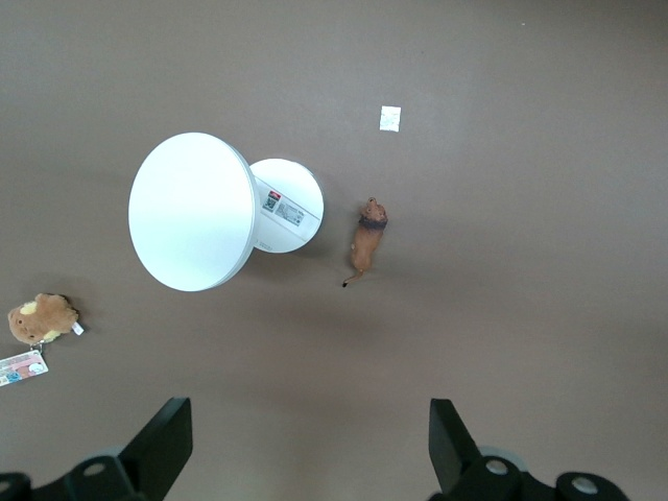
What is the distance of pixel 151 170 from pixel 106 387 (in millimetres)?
446

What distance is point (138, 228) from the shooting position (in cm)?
30.6

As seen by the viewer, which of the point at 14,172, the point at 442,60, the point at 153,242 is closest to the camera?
the point at 153,242

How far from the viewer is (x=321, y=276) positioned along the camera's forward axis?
557 millimetres

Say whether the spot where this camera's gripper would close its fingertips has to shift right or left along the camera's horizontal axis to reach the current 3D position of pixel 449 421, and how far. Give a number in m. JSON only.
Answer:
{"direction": "right", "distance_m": 0.046}

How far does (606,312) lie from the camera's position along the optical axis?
561mm

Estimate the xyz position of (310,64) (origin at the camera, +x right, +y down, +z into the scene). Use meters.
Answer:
(-0.033, -0.237, 0.500)

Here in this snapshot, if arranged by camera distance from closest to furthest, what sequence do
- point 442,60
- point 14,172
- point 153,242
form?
point 153,242, point 442,60, point 14,172

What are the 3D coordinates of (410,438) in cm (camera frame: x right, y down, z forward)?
(11.1, 27.7, 60.7)

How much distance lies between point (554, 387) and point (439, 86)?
0.46 metres

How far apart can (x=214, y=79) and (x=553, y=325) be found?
1.846 ft

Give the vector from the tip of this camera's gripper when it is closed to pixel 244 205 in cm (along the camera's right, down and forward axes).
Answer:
(-5.3, -9.7, 11.5)

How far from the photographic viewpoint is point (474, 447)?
116 millimetres

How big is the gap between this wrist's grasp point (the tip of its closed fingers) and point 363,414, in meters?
0.47

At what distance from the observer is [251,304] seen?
1.860 feet

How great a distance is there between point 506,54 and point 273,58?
0.29 metres

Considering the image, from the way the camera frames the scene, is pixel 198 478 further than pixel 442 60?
Yes

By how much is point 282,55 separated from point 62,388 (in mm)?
573

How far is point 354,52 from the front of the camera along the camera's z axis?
49.6 cm

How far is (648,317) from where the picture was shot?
562mm

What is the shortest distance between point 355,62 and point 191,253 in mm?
340

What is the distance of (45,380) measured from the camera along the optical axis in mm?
597

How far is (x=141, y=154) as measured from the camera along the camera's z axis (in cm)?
52.5

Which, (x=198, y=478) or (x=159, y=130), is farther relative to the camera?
(x=198, y=478)

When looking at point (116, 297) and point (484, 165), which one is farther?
point (116, 297)

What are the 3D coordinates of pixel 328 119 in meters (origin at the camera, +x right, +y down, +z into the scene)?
(-0.011, -0.172, 0.514)

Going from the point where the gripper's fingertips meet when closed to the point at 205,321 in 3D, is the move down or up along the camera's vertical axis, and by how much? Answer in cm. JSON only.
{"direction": "down", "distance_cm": 3.3}
